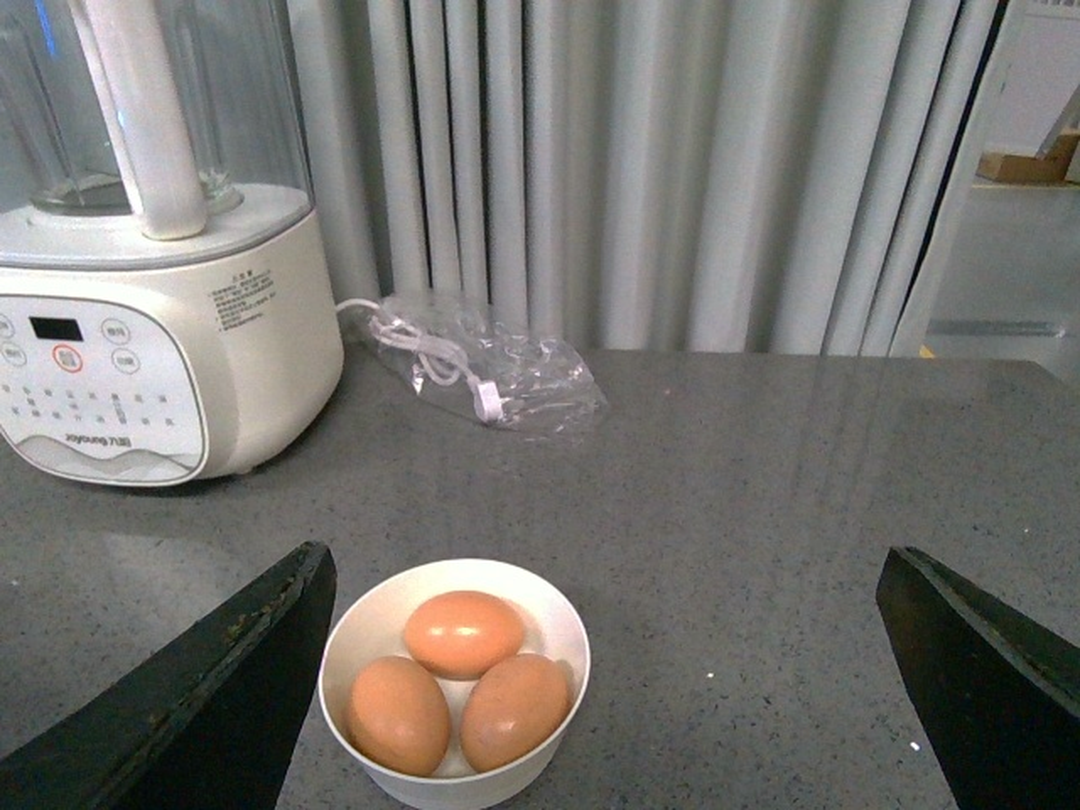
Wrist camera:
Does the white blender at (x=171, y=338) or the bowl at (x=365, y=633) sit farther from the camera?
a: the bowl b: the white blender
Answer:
b
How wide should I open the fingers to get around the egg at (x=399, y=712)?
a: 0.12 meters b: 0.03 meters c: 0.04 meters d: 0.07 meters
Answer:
c
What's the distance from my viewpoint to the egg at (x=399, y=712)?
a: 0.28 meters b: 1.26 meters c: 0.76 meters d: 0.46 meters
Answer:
a
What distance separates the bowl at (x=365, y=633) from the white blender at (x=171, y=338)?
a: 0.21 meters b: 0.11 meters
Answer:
a
